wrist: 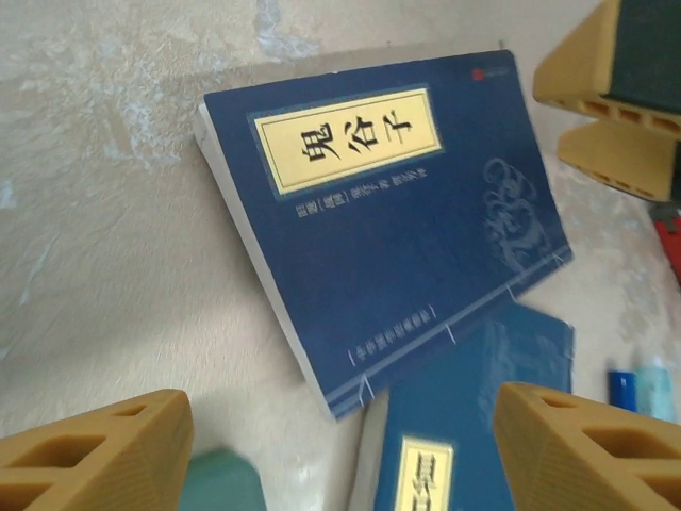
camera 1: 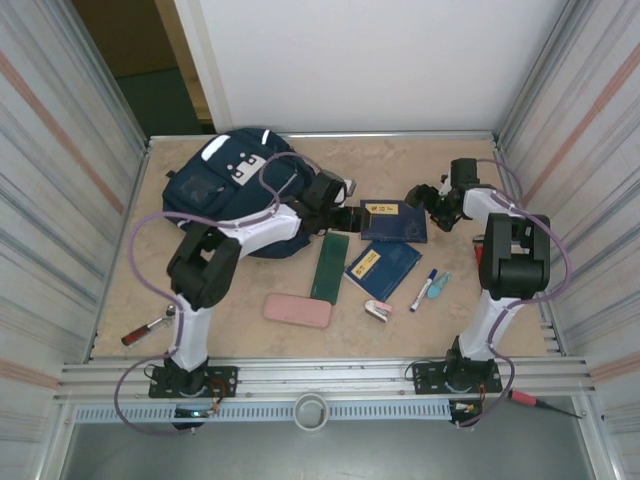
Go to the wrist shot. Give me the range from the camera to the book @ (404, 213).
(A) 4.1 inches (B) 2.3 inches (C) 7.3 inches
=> C
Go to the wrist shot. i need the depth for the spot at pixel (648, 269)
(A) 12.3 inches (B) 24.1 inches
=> A
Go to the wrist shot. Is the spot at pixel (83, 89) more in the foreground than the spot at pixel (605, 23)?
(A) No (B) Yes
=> A
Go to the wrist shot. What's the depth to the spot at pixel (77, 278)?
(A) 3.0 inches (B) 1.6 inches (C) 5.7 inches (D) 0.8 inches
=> C
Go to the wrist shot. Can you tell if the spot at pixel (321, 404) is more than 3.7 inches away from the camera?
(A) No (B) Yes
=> B
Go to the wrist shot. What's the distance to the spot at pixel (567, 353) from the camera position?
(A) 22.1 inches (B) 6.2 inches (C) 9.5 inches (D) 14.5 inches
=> C
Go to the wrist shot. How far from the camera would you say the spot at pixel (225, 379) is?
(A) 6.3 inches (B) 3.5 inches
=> A
